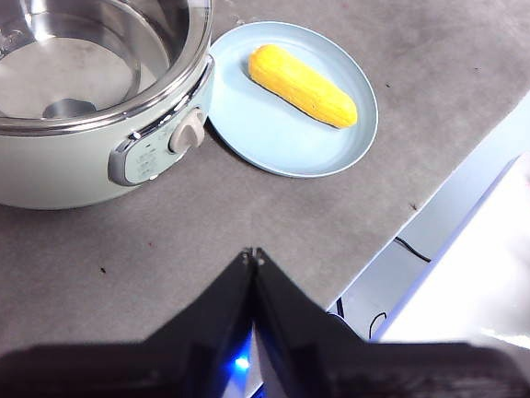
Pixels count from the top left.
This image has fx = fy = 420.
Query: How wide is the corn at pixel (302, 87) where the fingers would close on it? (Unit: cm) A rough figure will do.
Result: Maybe 4 centimeters.
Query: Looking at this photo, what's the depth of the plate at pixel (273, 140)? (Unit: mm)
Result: Roughly 435 millimeters.
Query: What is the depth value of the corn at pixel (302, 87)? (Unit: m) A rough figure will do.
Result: Estimated at 0.44 meters.
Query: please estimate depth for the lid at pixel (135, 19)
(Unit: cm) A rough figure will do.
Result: I'd estimate 40 centimeters.
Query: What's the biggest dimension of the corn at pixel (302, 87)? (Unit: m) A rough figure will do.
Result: 0.14 meters or so.
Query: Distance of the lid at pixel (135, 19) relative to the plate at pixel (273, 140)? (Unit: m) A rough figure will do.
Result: I get 0.18 meters.
